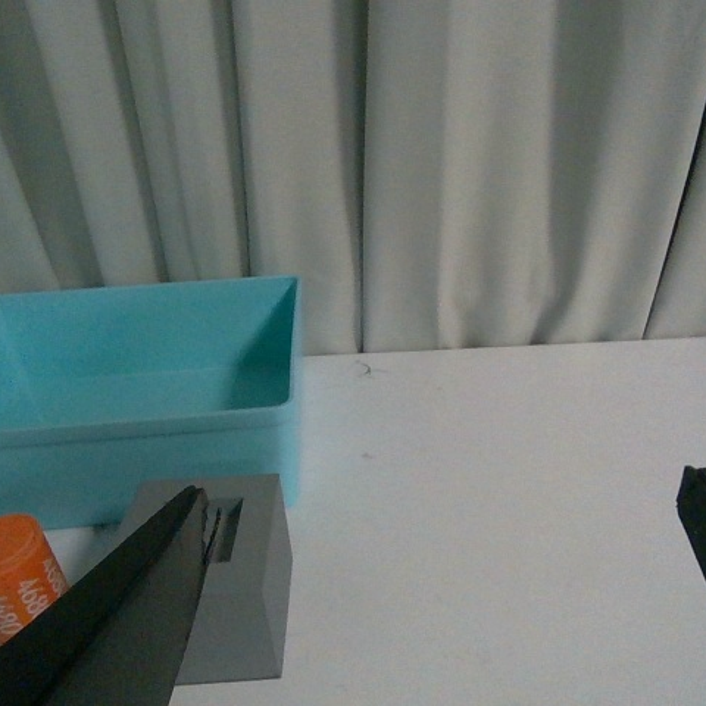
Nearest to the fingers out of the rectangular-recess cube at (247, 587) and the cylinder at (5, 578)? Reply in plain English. It would be the rectangular-recess cube.
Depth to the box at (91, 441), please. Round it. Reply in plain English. Its depth is about 0.39m.
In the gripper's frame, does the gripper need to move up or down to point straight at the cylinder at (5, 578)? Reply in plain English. Shift down.
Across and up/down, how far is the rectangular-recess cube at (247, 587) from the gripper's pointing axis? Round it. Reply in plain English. Shift 0.07m left and 0.18m down.
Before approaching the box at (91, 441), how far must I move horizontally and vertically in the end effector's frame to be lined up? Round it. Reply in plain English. Move the gripper 0.20m left and 0.17m down.
